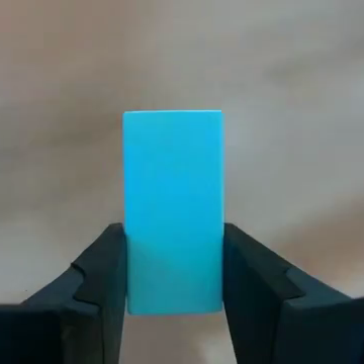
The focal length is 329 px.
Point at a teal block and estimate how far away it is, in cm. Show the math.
Position in the image: (173, 206)
Opposite edges: (173, 110), (173, 313)
Size in the image = 313 - 110 = 203 px
Physical size ≈ 5.7 cm
Distance = focal length × physical size / size in the image = 329 × 5.7 / 203 = 9.2 cm
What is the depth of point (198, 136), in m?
0.09
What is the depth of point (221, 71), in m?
0.13
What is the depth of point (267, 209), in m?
0.15
